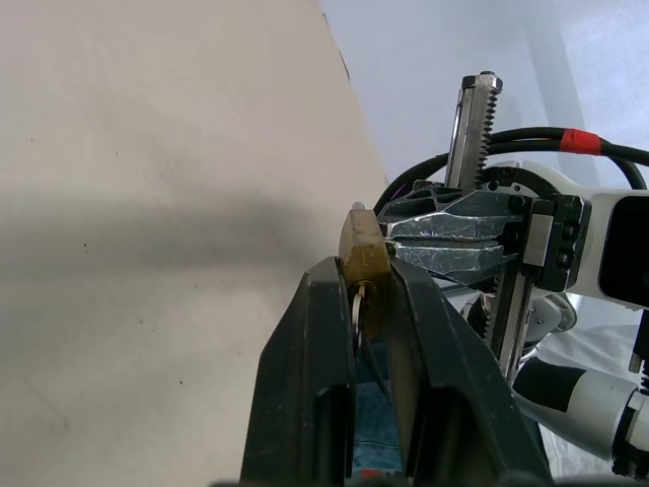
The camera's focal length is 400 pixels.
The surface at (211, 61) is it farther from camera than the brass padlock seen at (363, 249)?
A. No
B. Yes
B. Yes
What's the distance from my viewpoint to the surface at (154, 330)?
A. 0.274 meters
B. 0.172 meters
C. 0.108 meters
B. 0.172 meters
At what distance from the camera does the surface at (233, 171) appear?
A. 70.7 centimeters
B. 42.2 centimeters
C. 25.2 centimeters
C. 25.2 centimeters
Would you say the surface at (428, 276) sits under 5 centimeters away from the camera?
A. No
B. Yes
A. No
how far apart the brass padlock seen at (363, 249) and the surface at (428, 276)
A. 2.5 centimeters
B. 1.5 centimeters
B. 1.5 centimeters
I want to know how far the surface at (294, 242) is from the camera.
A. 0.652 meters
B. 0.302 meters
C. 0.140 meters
B. 0.302 meters
